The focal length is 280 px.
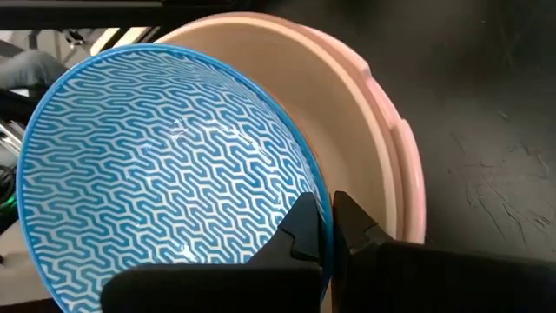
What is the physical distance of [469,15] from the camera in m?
0.22

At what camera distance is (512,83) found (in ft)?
0.64

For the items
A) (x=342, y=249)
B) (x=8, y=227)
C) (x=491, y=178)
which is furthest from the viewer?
(x=8, y=227)

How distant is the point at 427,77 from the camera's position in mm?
227

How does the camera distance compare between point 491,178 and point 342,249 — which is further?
point 491,178

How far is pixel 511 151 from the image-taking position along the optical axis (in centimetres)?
18.3

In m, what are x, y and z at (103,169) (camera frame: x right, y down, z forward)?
(-0.090, 0.006, 0.143)

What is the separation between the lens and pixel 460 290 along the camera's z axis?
3.5 centimetres

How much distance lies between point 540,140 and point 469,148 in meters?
0.04

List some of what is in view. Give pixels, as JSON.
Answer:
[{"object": "beige bowl", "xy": [334, 96]}, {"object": "pink bowl", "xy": [404, 174]}]

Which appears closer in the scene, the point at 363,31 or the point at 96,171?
the point at 96,171

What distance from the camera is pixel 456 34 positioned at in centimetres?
22.5

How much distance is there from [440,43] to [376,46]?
5.2 cm

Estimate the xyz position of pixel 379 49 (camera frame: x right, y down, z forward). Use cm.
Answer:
(9.1, -9.8, 25.5)

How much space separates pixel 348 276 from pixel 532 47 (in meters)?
0.23

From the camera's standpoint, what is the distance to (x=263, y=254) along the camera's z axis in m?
0.06

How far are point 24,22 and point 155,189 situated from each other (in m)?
0.23

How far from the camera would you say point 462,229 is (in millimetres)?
183
